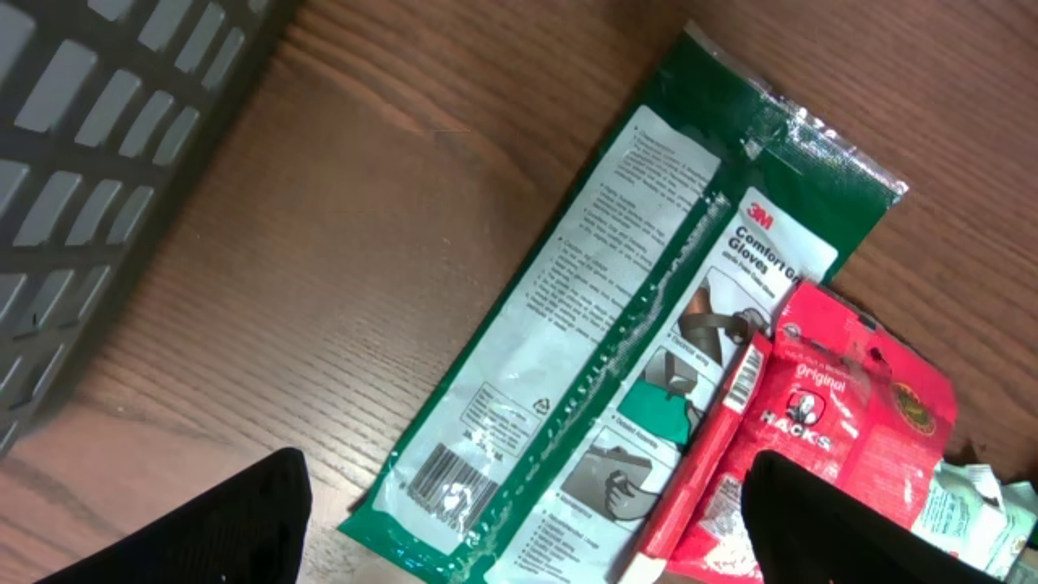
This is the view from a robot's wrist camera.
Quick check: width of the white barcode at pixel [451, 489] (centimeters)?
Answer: Roughly 3.7 cm.
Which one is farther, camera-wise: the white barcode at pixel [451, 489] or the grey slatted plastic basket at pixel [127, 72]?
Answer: Looks like the white barcode.
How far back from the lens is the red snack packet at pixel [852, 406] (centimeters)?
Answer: 24.8 cm from the camera.
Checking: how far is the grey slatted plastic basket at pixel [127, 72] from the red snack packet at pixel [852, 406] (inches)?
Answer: It comes to 12.4 in.
